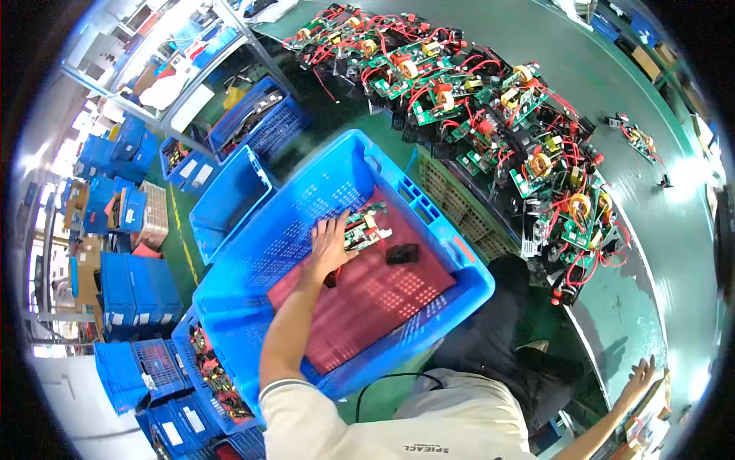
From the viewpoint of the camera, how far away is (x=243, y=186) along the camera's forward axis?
118.9cm

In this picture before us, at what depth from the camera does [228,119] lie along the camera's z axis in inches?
46.84

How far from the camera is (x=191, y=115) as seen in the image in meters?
0.83

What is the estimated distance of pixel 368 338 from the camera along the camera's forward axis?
0.66m

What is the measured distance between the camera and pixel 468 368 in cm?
46.7

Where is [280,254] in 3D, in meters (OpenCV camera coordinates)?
(-0.257, 0.024, 0.611)

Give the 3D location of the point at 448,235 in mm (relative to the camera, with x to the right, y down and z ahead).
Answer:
(115, -16, 355)

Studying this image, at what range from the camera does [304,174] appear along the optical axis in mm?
434

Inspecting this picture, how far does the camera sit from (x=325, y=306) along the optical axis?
68.8cm

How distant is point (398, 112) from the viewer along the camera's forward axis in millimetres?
416

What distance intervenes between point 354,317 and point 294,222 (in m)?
0.32

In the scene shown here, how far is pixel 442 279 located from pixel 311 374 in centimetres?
49.9

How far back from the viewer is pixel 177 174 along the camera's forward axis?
3.604 ft

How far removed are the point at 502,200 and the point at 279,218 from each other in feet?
1.49

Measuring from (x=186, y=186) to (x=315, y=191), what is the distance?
1398 millimetres

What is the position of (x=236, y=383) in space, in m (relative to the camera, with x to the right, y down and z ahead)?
(-0.331, 0.330, 0.422)
